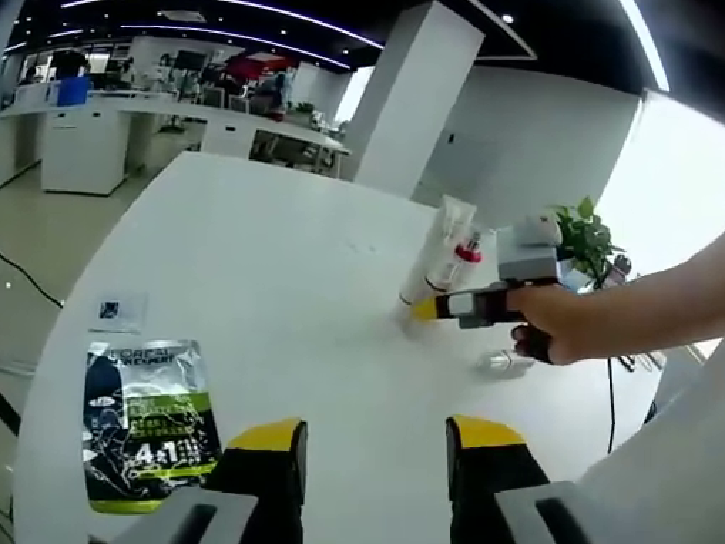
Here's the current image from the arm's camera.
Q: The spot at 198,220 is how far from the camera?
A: 17.9 in.
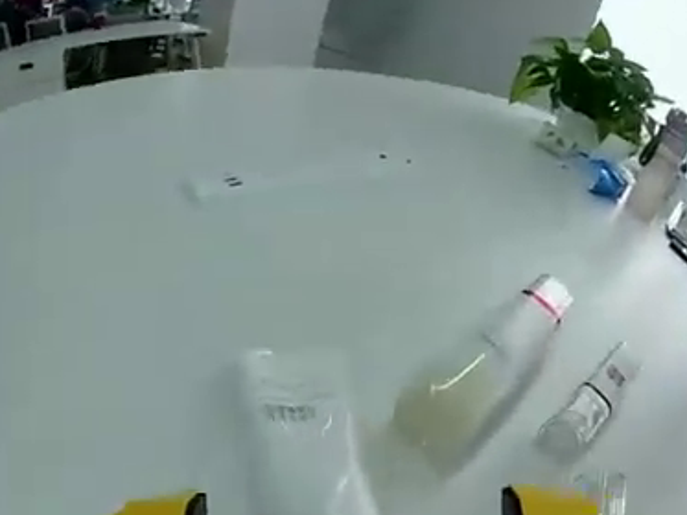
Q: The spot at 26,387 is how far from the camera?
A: 6.0 in.
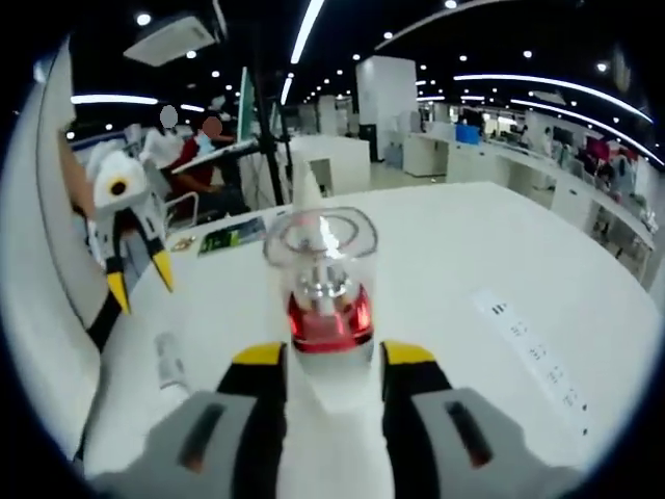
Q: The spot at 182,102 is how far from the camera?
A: 132.6 in.
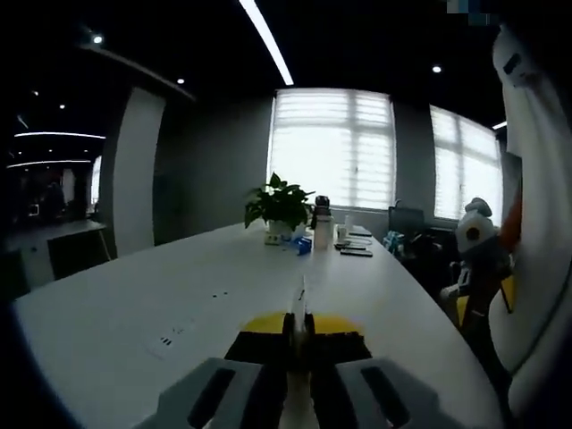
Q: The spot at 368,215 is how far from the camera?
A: 91.0 in.
